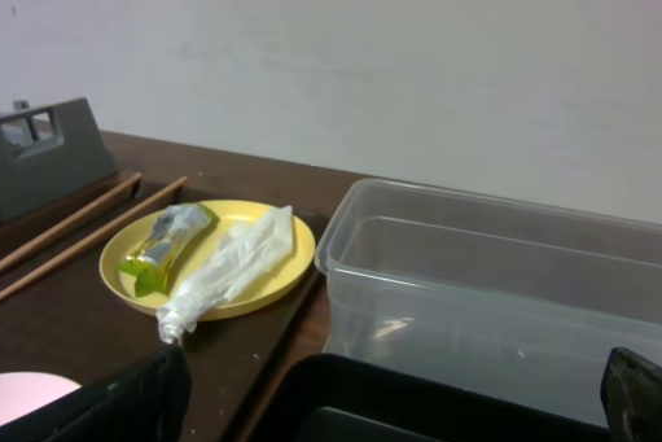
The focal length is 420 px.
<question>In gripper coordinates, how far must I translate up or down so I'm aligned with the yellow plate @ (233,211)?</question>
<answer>Down by 0.10 m</answer>
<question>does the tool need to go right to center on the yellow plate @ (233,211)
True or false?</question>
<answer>False</answer>
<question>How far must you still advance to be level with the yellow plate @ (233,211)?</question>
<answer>About 0.36 m</answer>
